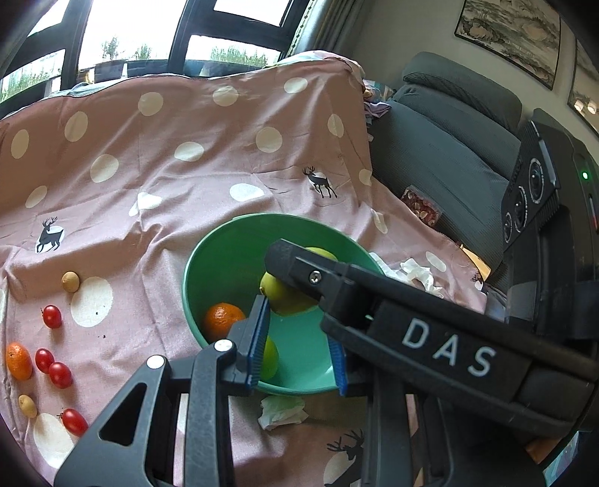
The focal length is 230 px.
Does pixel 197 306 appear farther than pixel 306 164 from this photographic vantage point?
No

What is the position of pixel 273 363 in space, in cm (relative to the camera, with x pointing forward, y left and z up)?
(18.9, 2.4, -10.8)

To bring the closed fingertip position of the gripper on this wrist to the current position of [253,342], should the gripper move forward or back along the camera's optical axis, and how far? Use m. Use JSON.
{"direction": "back", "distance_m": 0.049}

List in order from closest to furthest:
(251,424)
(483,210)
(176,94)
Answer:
(251,424) → (176,94) → (483,210)

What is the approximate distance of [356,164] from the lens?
61.1 centimetres

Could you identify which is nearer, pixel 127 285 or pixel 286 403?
pixel 286 403

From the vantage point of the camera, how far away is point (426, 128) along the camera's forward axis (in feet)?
2.096

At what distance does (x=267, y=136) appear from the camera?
51.3 centimetres

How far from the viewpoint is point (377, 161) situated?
66.0cm

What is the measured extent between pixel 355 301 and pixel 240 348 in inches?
1.79

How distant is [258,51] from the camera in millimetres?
985

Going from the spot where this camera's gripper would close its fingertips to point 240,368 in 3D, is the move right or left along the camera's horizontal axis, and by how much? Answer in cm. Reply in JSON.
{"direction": "left", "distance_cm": 2.0}

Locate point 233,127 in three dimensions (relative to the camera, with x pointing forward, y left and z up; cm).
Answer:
(49.1, 16.4, 28.7)

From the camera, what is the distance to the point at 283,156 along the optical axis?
0.523 meters

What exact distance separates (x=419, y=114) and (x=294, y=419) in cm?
93.7

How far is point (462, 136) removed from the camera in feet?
1.977

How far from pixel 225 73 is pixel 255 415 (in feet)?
4.780

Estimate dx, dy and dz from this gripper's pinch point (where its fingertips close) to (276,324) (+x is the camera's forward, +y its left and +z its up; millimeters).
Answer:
(117, 27, -54)

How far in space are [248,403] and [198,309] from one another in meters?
0.095

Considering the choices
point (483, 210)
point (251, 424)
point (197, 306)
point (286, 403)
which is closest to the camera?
point (251, 424)

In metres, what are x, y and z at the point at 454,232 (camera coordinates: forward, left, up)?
(0.536, -0.431, 0.035)

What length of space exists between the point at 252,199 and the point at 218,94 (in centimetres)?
33.2

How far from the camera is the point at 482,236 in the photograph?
49.4 cm

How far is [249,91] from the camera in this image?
50.1 centimetres

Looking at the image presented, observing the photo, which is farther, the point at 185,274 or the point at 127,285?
the point at 127,285

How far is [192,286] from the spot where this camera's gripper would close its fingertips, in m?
0.106

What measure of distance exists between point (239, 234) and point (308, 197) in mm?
255
